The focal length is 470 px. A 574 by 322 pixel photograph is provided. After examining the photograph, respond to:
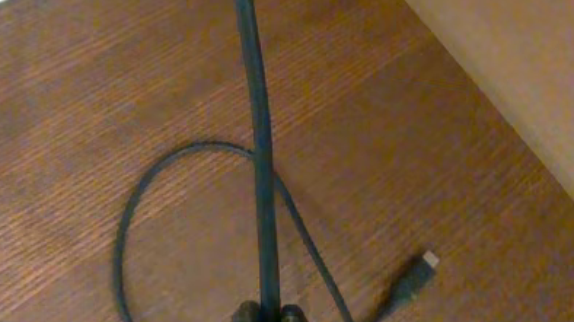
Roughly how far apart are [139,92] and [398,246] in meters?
0.162

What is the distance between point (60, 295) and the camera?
214 millimetres

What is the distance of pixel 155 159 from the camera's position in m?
0.242

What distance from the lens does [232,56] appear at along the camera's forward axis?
270 millimetres

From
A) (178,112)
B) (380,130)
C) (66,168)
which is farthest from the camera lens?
(380,130)

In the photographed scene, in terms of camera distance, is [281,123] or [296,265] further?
[281,123]

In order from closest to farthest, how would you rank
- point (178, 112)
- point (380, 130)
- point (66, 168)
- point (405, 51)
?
point (66, 168) → point (178, 112) → point (380, 130) → point (405, 51)

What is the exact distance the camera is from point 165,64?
259 mm

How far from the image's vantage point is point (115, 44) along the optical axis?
0.844 feet

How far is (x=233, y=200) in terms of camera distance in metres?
0.244

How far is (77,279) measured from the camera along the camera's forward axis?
0.713 ft

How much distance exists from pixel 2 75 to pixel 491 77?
282mm

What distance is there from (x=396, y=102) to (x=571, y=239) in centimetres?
12.9

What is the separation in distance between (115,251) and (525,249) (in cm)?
22.1

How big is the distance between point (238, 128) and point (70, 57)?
0.320 ft

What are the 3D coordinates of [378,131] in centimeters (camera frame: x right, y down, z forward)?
(5.2, -1.7, 27.4)

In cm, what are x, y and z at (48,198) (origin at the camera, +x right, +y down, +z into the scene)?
(-11.5, 1.8, 22.5)

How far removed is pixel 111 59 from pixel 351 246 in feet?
0.537

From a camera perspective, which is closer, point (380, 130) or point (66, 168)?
point (66, 168)

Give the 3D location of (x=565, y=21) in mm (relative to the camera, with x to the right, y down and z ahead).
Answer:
(144, -73, 246)

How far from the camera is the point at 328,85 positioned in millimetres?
277

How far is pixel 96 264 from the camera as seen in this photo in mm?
221

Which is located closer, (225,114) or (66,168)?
(66,168)
